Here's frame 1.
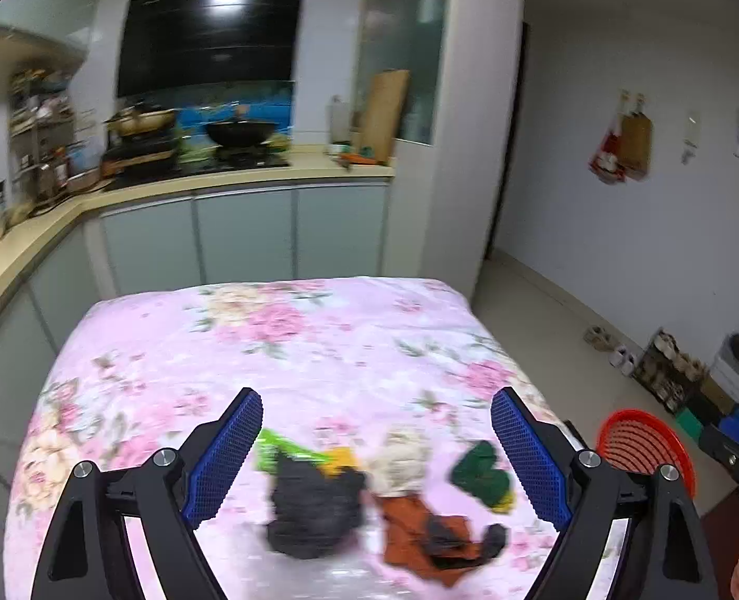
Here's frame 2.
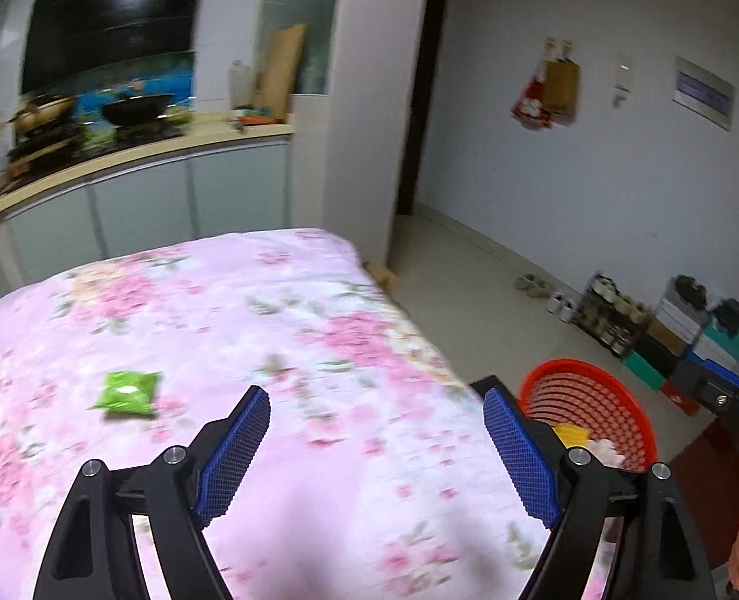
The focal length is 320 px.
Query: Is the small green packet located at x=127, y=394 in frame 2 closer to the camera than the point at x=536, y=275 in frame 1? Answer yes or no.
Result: yes
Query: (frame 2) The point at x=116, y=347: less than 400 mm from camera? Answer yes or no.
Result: yes
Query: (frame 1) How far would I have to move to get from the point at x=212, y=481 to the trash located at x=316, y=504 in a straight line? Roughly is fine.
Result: 127 mm
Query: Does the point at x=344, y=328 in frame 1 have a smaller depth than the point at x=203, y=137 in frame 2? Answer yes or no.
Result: yes
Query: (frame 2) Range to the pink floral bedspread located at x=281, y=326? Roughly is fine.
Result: 321 mm
